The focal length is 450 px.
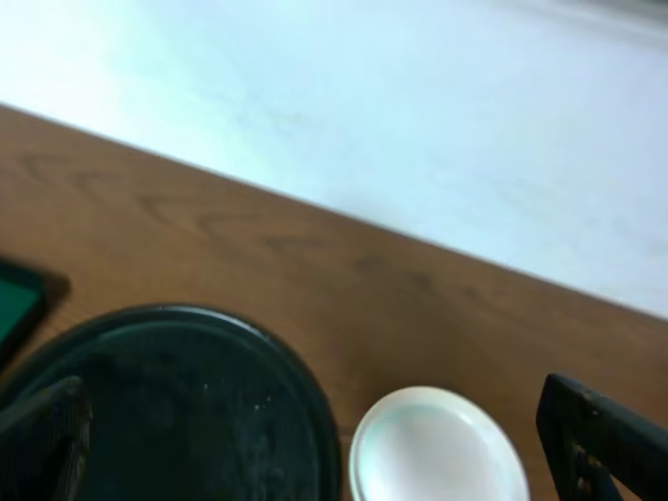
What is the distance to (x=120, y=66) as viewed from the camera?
0.610m

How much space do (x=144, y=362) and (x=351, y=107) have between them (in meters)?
0.398

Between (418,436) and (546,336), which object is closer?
(418,436)

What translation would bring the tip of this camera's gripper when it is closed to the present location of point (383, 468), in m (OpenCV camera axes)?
(0.058, 0.196, 0.385)

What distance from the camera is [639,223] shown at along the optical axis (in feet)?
1.980

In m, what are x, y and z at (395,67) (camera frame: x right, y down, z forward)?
(0.071, -0.212, 0.527)

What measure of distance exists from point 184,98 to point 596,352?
26.57 inches

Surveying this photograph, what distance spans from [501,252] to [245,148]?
1.359 ft

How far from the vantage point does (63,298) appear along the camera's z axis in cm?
53.0

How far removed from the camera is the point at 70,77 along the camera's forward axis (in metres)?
0.645

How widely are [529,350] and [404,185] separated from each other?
28.0 cm

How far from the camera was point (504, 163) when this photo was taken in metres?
0.586

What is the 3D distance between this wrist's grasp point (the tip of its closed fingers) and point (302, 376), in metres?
0.438

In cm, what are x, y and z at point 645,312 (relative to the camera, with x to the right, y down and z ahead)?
(47.2, 9.4, 71.2)

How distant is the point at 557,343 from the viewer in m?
0.641

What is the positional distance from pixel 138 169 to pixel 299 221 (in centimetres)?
26.9

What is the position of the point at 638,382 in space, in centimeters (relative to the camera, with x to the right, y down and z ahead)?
(40.6, 17.6, 62.6)

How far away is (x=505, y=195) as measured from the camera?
0.619 meters

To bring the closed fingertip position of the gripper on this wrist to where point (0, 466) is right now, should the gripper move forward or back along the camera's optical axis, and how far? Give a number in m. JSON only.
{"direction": "back", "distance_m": 0.029}

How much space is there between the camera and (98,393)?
1.536 feet

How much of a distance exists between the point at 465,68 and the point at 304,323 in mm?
356

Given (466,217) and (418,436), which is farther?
(466,217)

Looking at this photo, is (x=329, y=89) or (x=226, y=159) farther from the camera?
(x=226, y=159)

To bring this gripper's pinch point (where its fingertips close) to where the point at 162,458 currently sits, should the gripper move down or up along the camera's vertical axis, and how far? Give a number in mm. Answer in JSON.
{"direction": "down", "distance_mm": 175}

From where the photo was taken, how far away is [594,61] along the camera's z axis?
0.478 metres
